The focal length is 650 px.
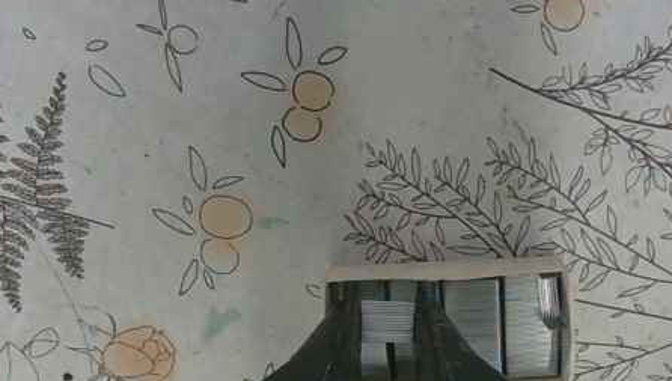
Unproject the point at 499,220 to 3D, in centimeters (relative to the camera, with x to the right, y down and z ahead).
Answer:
(3.9, 0.7, 15.1)

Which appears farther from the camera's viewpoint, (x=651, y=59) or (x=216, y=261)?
(x=216, y=261)

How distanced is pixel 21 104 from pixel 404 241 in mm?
96

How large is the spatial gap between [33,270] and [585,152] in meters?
0.137

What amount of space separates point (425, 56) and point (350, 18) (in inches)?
0.74

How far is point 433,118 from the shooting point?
0.149 m

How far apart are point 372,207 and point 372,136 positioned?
0.017 meters

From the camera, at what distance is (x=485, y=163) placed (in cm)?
14.9

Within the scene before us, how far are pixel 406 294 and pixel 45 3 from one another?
4.17 inches

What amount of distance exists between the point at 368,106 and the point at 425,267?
1.57 inches

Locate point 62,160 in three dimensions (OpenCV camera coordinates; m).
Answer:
(-0.065, -0.007, 0.162)

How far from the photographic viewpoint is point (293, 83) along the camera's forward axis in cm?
15.2

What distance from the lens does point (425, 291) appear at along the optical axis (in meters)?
0.151

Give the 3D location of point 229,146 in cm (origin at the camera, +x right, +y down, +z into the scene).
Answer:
(-2.4, -1.0, 15.6)

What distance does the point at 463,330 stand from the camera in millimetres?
152

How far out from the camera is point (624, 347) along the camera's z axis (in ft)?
0.499

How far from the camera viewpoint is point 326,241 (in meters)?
0.157

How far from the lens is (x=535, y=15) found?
143 millimetres

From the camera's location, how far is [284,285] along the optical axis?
0.160 m
